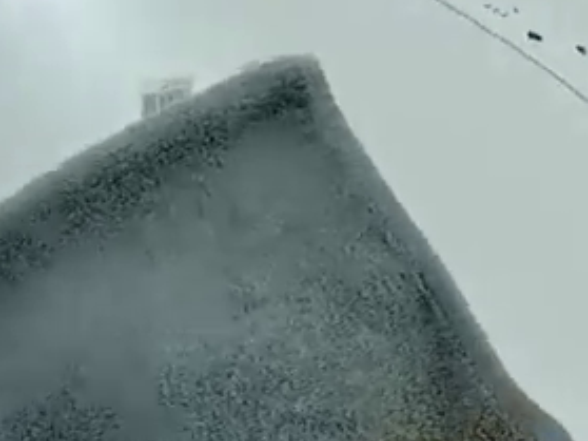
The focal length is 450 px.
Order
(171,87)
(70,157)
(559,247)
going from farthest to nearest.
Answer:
(171,87) > (70,157) > (559,247)

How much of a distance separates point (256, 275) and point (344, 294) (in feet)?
0.092

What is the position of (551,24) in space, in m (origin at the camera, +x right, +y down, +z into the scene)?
(0.158, -0.135, 0.238)

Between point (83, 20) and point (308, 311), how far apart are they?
24.2 cm

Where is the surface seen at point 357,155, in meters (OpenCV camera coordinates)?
(0.021, -0.023, 0.152)

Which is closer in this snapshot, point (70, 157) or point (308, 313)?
point (308, 313)

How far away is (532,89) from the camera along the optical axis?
0.201m

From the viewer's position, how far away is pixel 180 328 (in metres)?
0.131

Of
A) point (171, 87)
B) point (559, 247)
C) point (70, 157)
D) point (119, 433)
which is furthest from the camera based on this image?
point (171, 87)

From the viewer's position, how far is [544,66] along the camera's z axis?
21.3 cm

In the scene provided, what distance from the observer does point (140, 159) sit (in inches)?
6.29

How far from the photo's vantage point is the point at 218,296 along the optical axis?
13.5 cm

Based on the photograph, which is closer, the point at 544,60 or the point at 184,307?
the point at 184,307

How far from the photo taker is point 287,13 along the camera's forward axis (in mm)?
233

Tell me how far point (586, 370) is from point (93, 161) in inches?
7.94

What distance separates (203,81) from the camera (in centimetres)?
20.4

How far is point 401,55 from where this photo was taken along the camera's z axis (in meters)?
0.212

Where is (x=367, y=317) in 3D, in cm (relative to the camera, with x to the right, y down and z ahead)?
(2.1, 2.8, 12.5)

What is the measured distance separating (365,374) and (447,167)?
0.096 m

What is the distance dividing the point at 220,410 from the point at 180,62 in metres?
0.166

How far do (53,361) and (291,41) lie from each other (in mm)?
180

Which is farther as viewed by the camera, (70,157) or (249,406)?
(70,157)

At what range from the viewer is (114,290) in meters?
0.141
